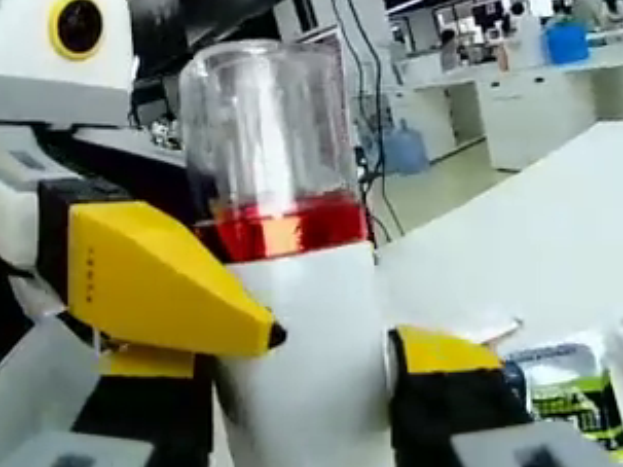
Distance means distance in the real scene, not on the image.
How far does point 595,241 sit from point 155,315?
58.1 cm

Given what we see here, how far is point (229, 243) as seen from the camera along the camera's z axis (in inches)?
3.47

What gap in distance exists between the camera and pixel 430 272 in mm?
589

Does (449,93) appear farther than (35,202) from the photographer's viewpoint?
Yes

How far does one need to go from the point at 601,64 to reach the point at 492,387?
2629 millimetres

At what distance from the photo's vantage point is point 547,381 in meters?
0.321

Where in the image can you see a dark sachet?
(570, 393)

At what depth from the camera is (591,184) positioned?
655 millimetres

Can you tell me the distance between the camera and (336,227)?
91mm

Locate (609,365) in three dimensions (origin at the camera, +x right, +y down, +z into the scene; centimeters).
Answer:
(25.6, 13.1, 30.2)

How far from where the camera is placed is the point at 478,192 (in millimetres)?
2689

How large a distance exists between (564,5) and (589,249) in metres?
5.459

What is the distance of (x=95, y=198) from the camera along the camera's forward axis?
9.2 centimetres

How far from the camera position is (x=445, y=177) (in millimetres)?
3197

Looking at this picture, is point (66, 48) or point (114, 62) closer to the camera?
point (66, 48)

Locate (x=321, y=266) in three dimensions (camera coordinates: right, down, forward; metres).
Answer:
(0.002, 0.007, 0.091)

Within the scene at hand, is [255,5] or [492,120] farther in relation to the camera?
[492,120]

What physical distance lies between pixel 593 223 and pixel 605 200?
0.263 ft
